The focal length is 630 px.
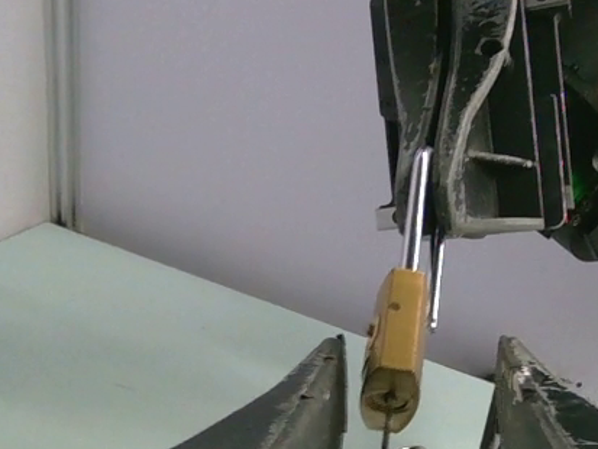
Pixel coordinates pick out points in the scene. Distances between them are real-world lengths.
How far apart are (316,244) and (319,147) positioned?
0.462 feet

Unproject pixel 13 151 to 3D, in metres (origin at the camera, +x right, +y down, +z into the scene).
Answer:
(-0.378, -0.096, 0.949)

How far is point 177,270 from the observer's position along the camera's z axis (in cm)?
95.0

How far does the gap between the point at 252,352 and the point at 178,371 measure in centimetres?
9.3

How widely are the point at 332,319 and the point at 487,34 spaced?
0.755 metres

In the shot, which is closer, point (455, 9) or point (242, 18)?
point (455, 9)

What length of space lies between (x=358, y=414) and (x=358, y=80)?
41.3 cm

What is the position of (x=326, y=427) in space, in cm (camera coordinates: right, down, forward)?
(0.5, 3.5, 10.7)

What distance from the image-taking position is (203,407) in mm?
700

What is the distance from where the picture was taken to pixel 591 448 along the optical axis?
7.3 cm

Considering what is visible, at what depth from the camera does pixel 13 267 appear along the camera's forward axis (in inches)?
35.42

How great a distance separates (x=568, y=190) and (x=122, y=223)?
0.892 metres

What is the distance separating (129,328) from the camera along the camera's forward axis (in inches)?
31.95

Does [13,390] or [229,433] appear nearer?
[229,433]

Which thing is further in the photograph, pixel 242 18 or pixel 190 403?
pixel 242 18

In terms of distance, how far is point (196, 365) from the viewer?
2.499 feet

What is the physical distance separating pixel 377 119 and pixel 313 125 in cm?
8.9

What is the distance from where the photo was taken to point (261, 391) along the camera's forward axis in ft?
2.415

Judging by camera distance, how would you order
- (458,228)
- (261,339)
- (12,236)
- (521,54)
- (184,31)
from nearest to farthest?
1. (458,228)
2. (521,54)
3. (261,339)
4. (184,31)
5. (12,236)

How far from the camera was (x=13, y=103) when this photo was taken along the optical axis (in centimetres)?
92.7

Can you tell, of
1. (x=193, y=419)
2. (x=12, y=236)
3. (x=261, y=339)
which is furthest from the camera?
(x=12, y=236)

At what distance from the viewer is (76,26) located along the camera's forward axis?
949 millimetres

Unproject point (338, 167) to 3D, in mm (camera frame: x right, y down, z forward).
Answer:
(55, -76, 854)
